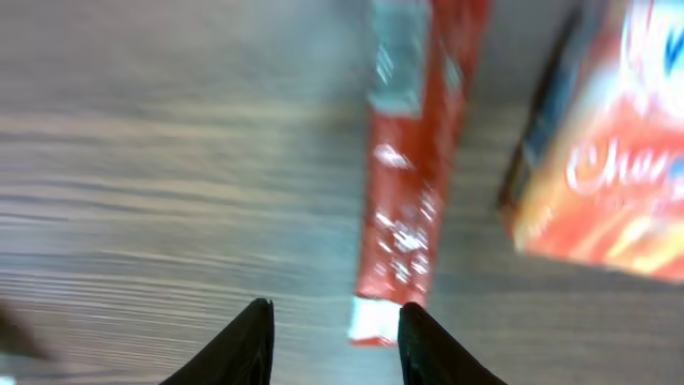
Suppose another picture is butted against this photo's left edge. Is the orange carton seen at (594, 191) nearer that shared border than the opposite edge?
no
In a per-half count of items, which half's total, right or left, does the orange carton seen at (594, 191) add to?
right
